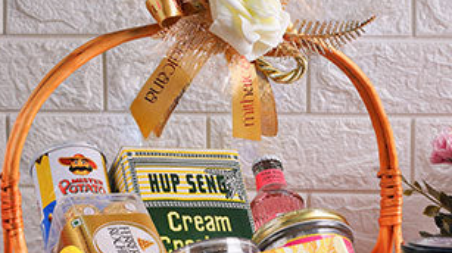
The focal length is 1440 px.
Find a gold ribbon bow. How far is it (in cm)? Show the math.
Position in the image: (203, 43)
Edge pixels: (147, 8), (304, 72)
Size in pixels = √((304 - 147)² + (72 - 8)²) = 170 px
True size ≈ 12.7 cm
Depth = focal length · true size / size in pixels = 1440 · 12.7 / 170 = 107.6 cm
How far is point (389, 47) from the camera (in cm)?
134.2
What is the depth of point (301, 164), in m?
1.349
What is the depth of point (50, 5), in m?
1.319
